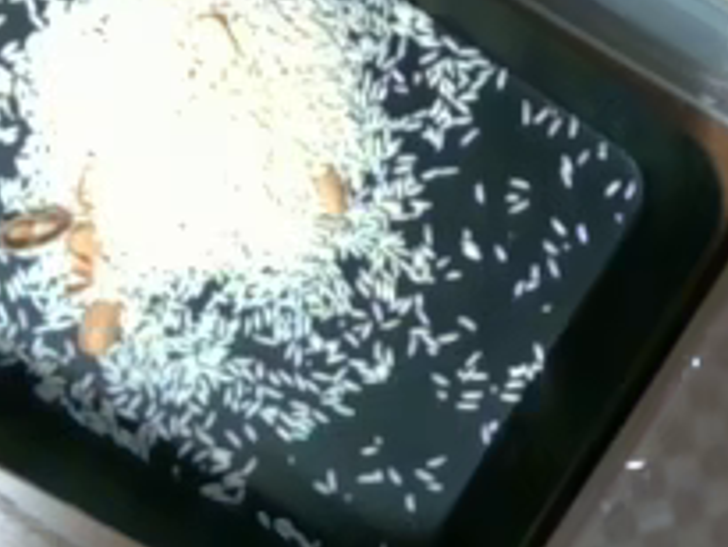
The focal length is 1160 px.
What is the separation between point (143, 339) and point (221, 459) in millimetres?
46

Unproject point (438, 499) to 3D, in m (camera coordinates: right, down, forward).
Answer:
(0.025, 0.073, 0.387)

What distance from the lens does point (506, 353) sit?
382mm

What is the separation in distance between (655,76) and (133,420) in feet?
0.66

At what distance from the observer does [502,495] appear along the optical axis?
1.260 feet

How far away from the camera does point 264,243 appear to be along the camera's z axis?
0.36 metres

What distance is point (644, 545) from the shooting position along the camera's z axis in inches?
15.83

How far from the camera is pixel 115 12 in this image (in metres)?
0.35

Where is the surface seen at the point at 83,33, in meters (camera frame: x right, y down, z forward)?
(-0.085, -0.073, 0.347)

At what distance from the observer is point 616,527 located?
0.40 meters

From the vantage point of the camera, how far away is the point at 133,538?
0.36 metres

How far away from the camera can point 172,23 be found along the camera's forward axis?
350mm

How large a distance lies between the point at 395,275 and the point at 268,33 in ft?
0.28

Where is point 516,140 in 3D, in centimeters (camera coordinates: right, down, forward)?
(5.0, -4.4, 37.3)

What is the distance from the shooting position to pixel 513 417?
0.39m
